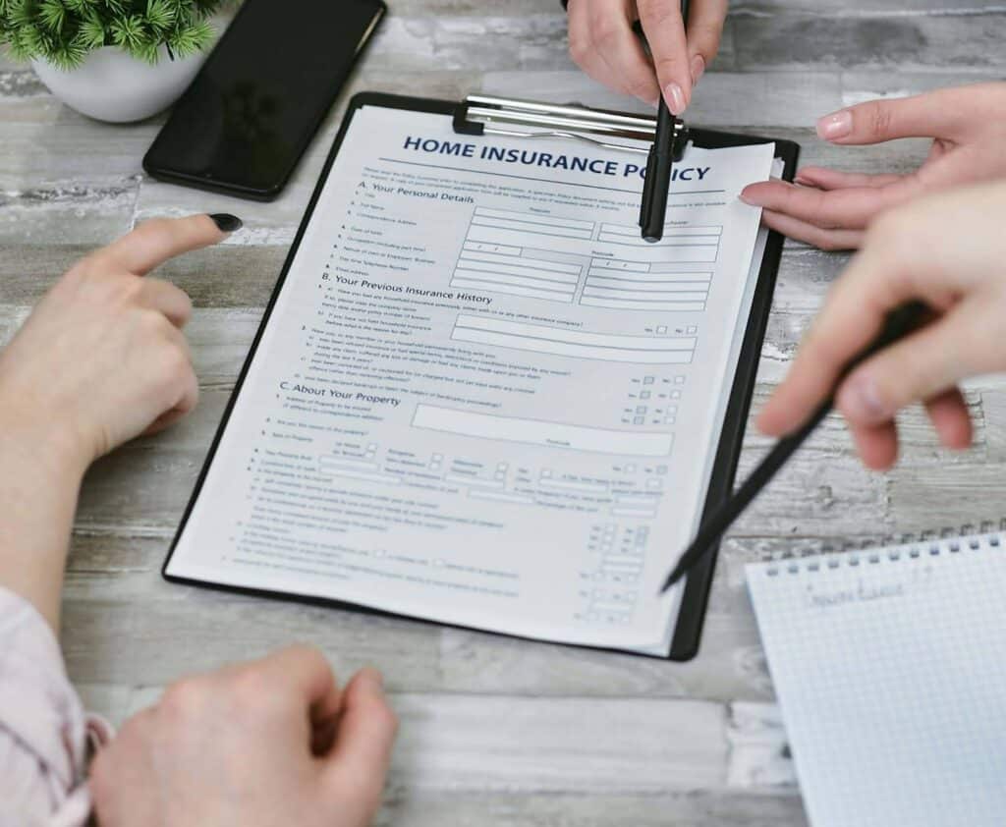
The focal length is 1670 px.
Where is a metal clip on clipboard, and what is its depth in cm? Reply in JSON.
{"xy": [560, 123], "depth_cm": 83.7}
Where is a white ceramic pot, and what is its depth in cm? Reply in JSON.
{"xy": [121, 82], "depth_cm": 83.7}
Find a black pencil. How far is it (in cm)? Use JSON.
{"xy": [785, 449], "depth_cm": 63.2}
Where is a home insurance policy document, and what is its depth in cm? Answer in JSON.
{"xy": [487, 387], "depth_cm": 75.6}
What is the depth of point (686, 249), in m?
0.789
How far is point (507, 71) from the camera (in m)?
0.887
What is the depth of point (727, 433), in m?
0.741
